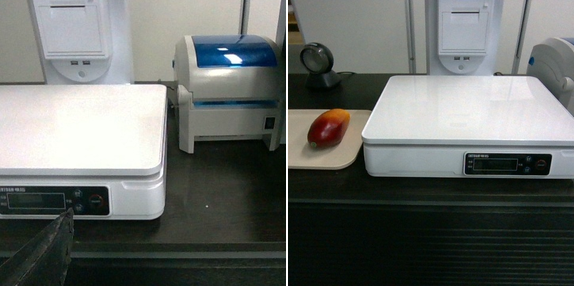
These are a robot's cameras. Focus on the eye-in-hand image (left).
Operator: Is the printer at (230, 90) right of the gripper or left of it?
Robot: Compared with the jaws, the printer at (230, 90) is off to the right.
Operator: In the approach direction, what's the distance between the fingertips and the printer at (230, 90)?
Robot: The gripper's remaining advance to be level with the printer at (230, 90) is 0.397 m.
